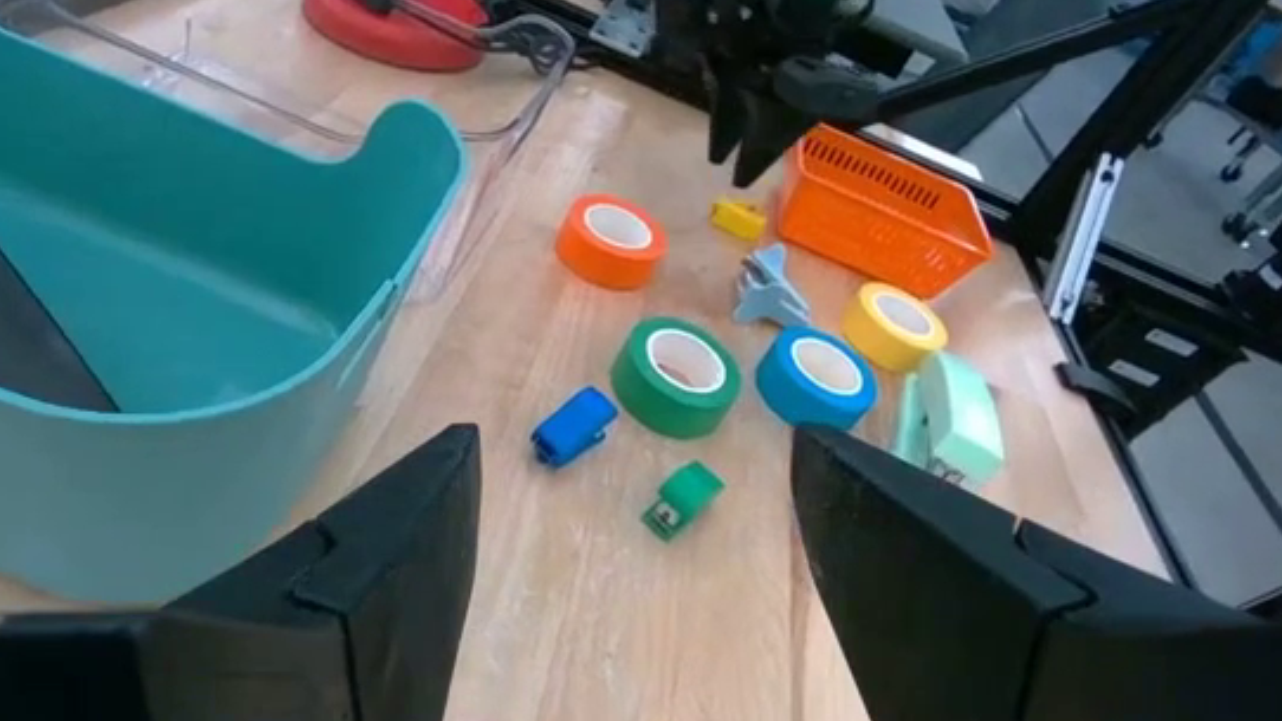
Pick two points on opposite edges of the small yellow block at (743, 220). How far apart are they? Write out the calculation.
Real size ≈ 4.0 cm
Edge pixels: (712, 204), (763, 230)
Size in pixels = sqrt((763 - 712)^2 + (230 - 204)^2) = 57 px
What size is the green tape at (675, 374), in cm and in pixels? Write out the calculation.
Real size ≈ 5.8 cm
Edge pixels: (622, 348), (727, 407)
Size in pixels = sqrt((727 - 622)^2 + (407 - 348)^2) = 120 px
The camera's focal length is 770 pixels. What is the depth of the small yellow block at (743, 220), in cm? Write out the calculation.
Depth = focal length * real size / size in pixels = 770 * 4.0 / 57 = 54.0 cm
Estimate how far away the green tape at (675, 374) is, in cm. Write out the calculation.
Depth = focal length * real size / size in pixels = 770 * 5.8 / 120 = 37.2 cm
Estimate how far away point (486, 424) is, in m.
0.340
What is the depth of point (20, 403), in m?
0.147
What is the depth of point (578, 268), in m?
0.443
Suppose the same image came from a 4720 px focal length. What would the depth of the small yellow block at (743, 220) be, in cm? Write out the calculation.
Depth = focal length * real size / size in pixels = 4720 * 4.0 / 57 = 331.2 cm
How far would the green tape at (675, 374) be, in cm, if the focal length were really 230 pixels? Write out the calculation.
Depth = focal length * real size / size in pixels = 230 * 5.8 / 120 = 11.1 cm
